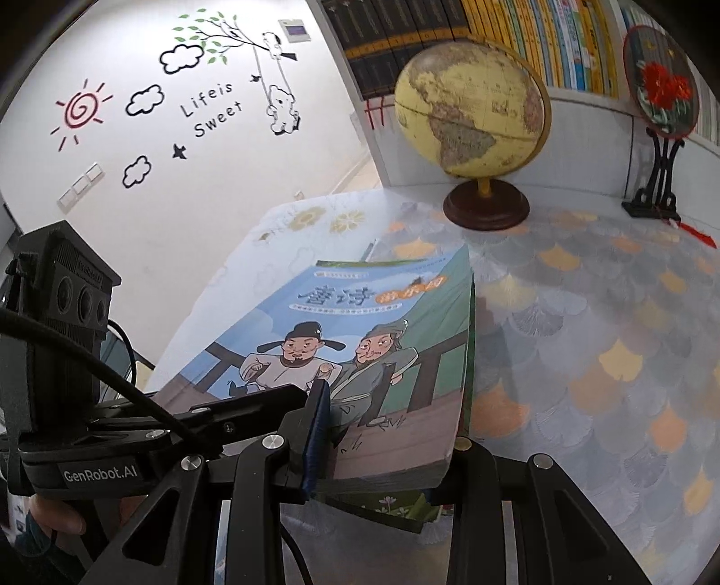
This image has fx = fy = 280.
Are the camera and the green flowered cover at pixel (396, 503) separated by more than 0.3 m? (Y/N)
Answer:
N.
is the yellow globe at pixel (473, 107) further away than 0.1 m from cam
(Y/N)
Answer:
Y.
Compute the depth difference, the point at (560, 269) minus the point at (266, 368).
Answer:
Around 0.107 m.
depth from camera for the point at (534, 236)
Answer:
Around 0.294 m.
